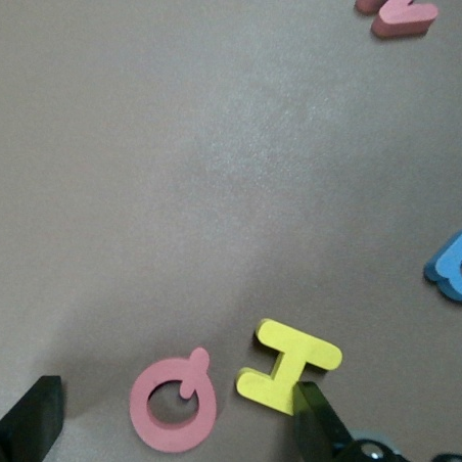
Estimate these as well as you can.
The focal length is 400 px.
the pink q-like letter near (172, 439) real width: 3.1 centimeters
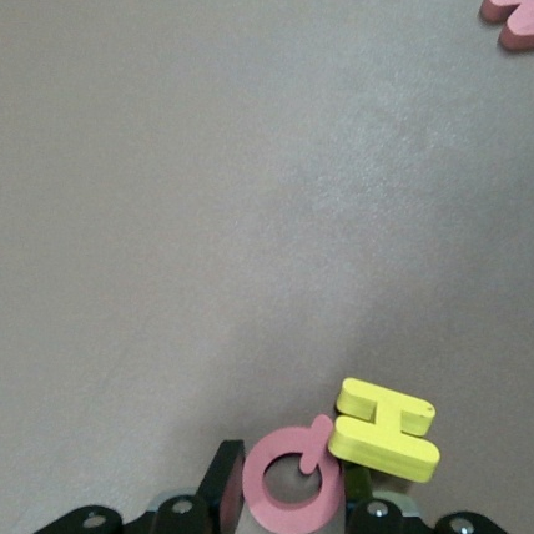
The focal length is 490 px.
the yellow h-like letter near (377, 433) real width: 3.1 centimeters
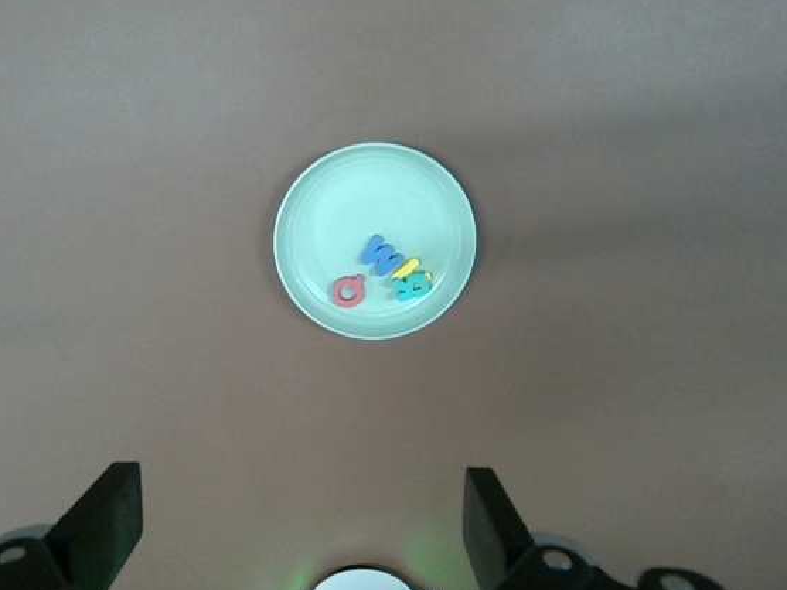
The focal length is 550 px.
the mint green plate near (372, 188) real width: 19.8 centimeters
